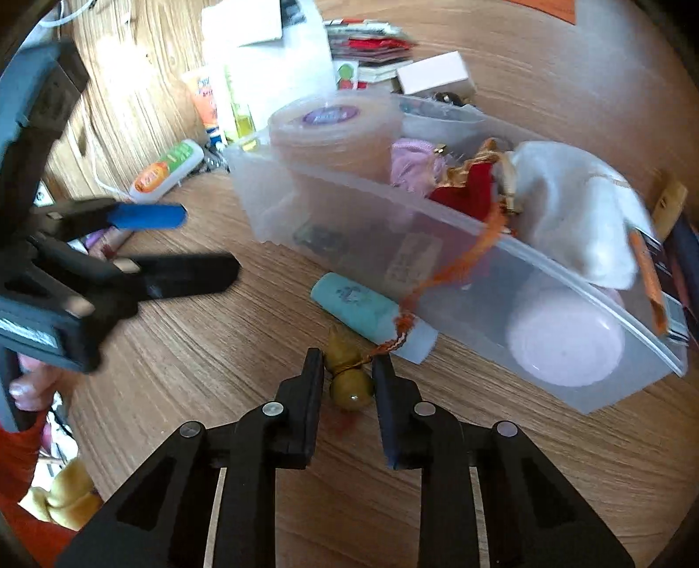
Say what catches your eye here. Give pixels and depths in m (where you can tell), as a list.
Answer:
- gourd charm (349, 381): 0.107 m
- clear bin (481, 310)

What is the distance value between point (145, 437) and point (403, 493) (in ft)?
0.462

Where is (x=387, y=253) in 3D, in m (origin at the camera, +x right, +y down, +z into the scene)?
(0.017, -0.014, 0.120)

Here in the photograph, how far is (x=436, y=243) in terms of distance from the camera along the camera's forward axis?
9.6cm

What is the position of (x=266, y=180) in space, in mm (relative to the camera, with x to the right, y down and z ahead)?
(-45, -56, 134)

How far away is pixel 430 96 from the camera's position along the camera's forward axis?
0.225 meters

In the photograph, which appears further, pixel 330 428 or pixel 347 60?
pixel 347 60

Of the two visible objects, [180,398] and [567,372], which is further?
[180,398]

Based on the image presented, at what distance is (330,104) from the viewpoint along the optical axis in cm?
12.5

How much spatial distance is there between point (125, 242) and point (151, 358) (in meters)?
0.173

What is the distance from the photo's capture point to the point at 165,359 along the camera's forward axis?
0.135 meters

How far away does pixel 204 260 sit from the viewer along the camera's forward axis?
9.2cm

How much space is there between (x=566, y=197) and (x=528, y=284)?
43 mm

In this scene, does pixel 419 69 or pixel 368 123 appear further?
pixel 419 69

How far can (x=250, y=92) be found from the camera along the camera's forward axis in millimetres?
262

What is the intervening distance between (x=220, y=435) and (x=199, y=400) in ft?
0.229

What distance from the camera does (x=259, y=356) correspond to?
13.6 centimetres

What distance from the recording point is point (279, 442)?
2.53 inches
